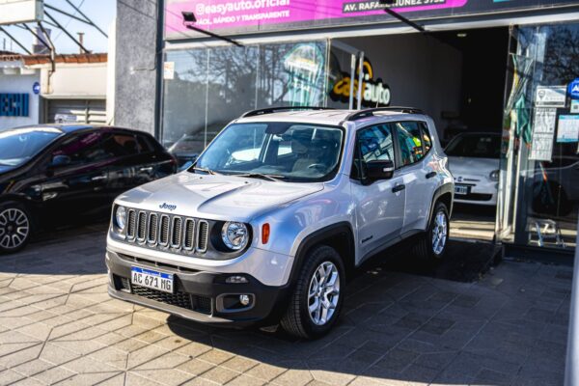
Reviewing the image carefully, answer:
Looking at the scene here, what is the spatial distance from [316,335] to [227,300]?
34.6 inches

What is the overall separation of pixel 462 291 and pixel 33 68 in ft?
54.0

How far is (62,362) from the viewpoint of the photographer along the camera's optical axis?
4.11m

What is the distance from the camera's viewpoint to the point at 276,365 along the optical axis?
4191 mm

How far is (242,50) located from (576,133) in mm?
6491

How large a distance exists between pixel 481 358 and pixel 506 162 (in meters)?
4.51

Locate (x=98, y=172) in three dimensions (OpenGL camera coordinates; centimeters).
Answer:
(-273, 30, -813)

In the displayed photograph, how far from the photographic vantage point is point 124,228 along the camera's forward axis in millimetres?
4688

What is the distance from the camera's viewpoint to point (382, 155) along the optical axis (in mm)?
5781

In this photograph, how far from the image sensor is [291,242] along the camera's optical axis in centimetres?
422

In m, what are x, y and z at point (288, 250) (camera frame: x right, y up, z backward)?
(-0.01, -0.42, -4.20)

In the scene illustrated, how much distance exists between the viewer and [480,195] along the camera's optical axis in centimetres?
1062

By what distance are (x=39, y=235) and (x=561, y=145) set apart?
747 centimetres

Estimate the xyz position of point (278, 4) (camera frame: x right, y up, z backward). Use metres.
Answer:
(-0.21, 3.52, -10.59)

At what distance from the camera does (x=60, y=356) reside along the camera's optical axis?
421 cm

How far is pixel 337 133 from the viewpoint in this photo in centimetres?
537

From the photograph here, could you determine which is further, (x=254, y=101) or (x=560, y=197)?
(x=254, y=101)

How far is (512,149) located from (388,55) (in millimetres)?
8148

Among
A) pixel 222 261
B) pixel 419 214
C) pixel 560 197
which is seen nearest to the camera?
pixel 222 261

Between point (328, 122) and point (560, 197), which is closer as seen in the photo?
point (328, 122)

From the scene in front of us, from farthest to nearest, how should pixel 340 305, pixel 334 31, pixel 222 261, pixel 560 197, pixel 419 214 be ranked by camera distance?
pixel 334 31 > pixel 560 197 > pixel 419 214 > pixel 340 305 > pixel 222 261

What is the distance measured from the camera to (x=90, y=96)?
54.7ft
